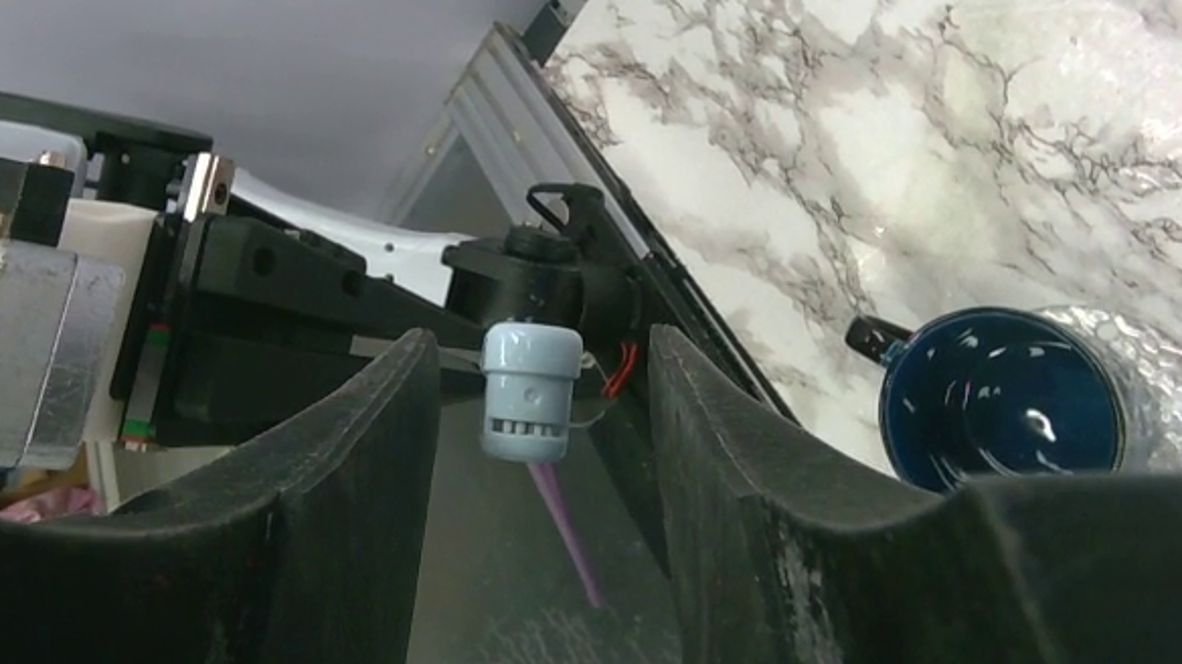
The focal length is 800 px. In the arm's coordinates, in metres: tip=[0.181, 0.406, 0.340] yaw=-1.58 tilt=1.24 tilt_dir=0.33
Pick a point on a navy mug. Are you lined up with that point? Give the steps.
Navy mug: pixel (994, 389)
Where the gripper would land if it went straight down: (1034, 384)
Offset right in the picture ≈ -0.017 m
Offset up in the picture ≈ -0.001 m
Picture right, in the arm's axes = (cos(yaw), sin(yaw)) = (cos(-1.58), sin(-1.58)) = (-0.009, -1.000)
Picture up, in the arm's axes = (-sin(yaw), cos(yaw)) = (1.000, -0.009)
Move = offset right * picture right + offset up * picture up = -0.017 * (-0.009, -1.000) + (-0.001) * (1.000, -0.009) = (-0.001, 0.017) m
New position = tip + move = (0.181, 0.406) + (-0.001, 0.017) = (0.180, 0.423) m
Distance to move = sqrt((-0.001)^2 + 0.017^2) = 0.017 m
Lined up (within 0.02 m)? 0.017 < 0.02, so yes
